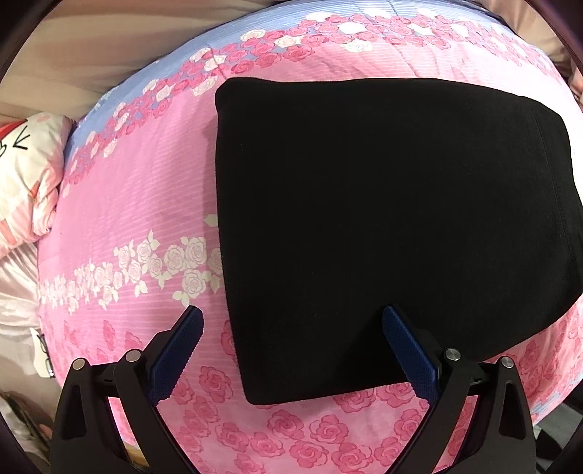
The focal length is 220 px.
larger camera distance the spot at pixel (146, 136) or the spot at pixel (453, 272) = the spot at pixel (146, 136)
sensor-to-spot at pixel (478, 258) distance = 0.103 m
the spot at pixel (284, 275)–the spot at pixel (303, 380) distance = 0.065 m
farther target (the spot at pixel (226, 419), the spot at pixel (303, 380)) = the spot at pixel (226, 419)
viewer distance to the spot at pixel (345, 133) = 0.123 m
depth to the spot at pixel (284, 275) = 0.124 m
